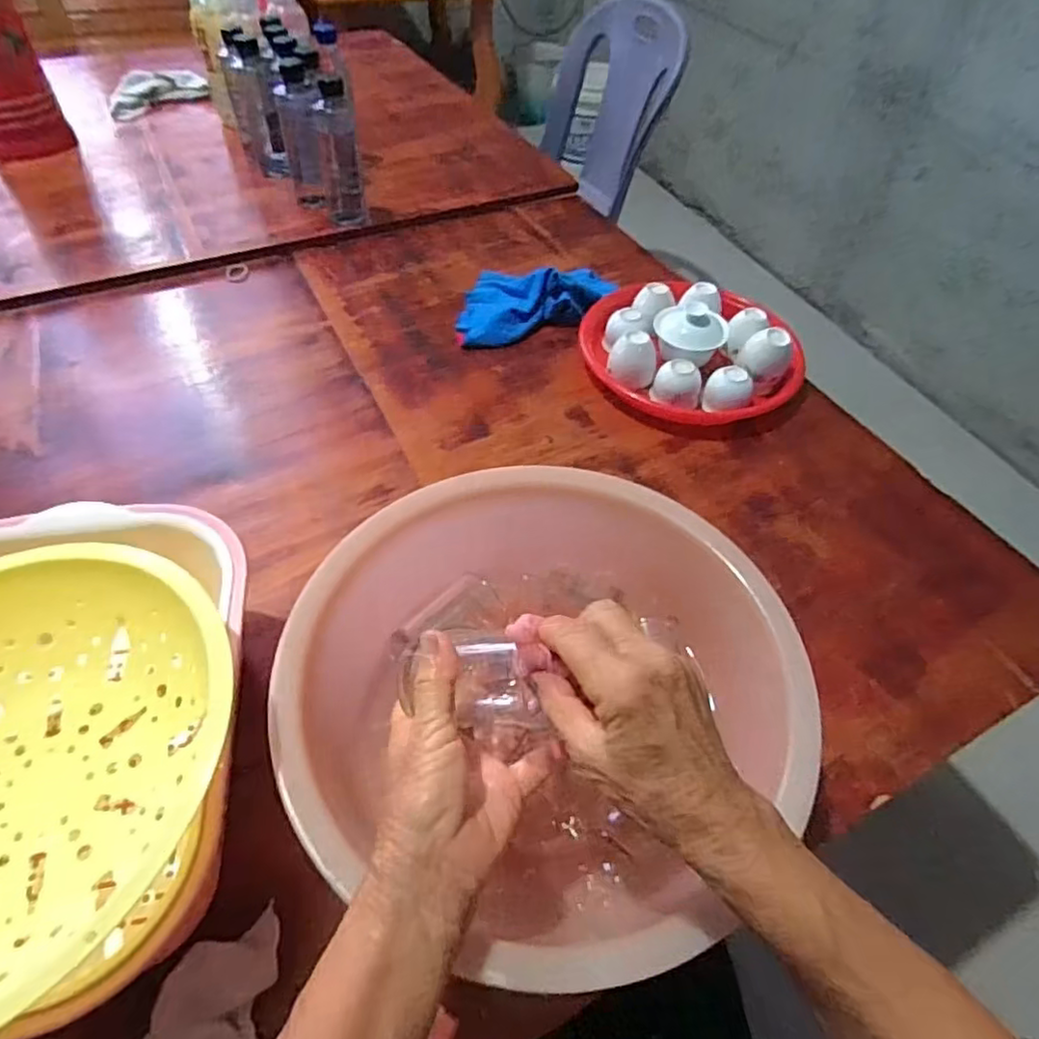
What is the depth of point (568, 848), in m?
0.390
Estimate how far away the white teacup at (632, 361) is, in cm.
72.8
